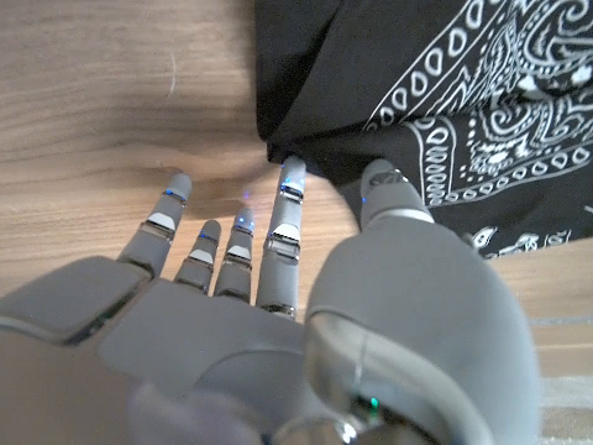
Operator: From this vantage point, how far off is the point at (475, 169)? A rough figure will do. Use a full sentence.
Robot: Looking through the camera, the point at (475, 169) is about 7 inches away.
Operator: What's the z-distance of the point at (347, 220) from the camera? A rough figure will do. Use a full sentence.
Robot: The range from the camera to the point at (347, 220) is 9 inches.
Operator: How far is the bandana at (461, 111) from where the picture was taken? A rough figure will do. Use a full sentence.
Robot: By my estimate, the bandana at (461, 111) is 7 inches from the camera.
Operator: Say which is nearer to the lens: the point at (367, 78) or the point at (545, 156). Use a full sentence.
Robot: Of the point at (367, 78) and the point at (545, 156), the lower depth value goes to the point at (367, 78).
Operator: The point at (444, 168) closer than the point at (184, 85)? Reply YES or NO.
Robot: NO
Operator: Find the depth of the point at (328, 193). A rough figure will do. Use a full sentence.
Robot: By my estimate, the point at (328, 193) is 8 inches from the camera.
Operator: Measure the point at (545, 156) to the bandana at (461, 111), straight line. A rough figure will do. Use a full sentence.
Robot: The real-world distance between the point at (545, 156) and the bandana at (461, 111) is approximately 3 inches.
